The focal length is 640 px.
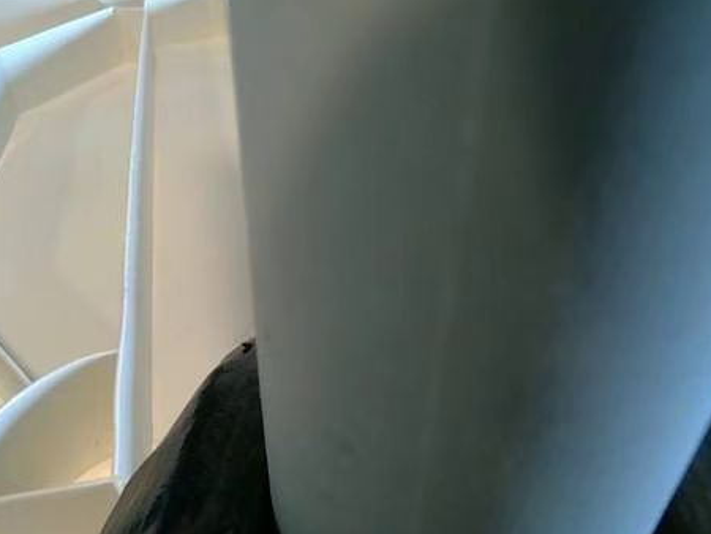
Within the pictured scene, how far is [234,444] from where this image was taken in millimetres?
63

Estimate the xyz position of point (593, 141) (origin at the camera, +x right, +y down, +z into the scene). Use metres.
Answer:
(0.017, -0.009, 0.045)

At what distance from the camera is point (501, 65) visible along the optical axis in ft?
0.143

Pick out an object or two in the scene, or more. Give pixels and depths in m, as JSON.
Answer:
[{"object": "leg", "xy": [498, 233], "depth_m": 0.049}]

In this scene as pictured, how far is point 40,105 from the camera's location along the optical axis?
315 mm

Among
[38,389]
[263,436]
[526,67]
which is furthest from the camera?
[38,389]

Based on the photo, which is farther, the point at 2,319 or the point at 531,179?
the point at 2,319

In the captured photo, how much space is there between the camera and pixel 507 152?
46 millimetres

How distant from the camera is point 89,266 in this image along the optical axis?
19.7 cm

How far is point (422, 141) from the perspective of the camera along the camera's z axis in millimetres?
47

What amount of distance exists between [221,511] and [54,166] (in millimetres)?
239

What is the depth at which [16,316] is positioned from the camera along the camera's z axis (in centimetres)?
17.4

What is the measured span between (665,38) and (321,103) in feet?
0.080

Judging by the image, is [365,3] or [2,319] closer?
[365,3]

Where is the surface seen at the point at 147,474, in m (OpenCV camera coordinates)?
(-0.021, 0.021, 0.063)

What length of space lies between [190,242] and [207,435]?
14.2cm

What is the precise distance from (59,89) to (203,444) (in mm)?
319

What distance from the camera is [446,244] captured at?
1.96 inches
